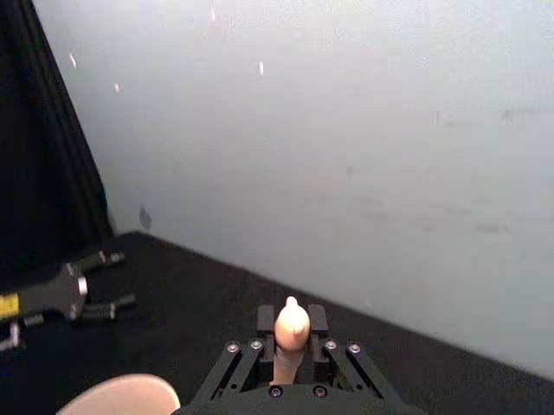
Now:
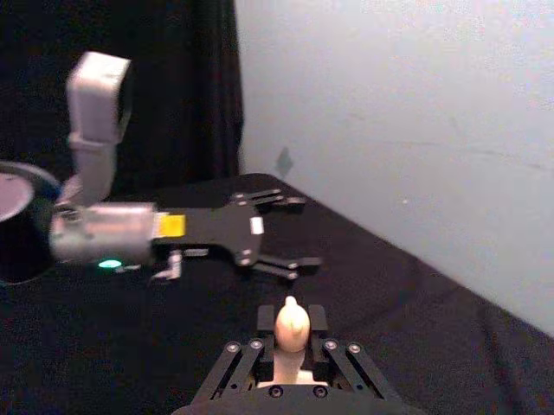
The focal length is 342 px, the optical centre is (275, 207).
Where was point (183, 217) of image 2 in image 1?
[16, 295]
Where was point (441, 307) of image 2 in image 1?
[256, 303]
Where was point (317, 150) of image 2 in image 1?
[163, 203]
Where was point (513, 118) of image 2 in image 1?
[260, 162]
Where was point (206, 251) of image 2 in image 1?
[39, 316]
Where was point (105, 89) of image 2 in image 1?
out of view
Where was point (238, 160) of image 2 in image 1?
[110, 224]
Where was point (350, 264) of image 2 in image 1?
[194, 291]
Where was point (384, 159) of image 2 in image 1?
[206, 202]
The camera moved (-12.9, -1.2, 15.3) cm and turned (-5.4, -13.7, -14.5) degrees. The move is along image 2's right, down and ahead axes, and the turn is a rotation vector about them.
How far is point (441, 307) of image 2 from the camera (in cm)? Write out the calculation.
Match in image 1: (256, 303)
Lens distortion: small
Without the rotation = (256, 303) rotated by (5.4, 13.7, 14.5) degrees = (318, 272)
Shift in x = 318 − 441 = -123 px
Pixels from centre = 318 − 275 = 43 px
Depth = (focal length × move right − pixels from centre × move ahead) / shift = (342 × (-12.9) − 43 × 15.3) / (-123) = (-4411.8 − 657.9) / (-123) = -5069.7 / (-123) = 41.2 cm
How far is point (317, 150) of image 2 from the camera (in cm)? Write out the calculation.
Match in image 1: (163, 203)
Lens distortion: small
Without the rotation = (163, 203) rotated by (5.4, 13.7, 14.5) degrees = (255, 155)
Shift in x = 255 − 317 = -62 px
Pixels from centre = 255 − 275 = -20 px
Depth = (focal length × move right − pixels from centre × move ahead) / shift = (342 × (-12.9) − (-20) × 15.3) / (-62) = (-4411.8 − (-306)) / (-62) = -4105.8 / (-62) = 66.2 cm
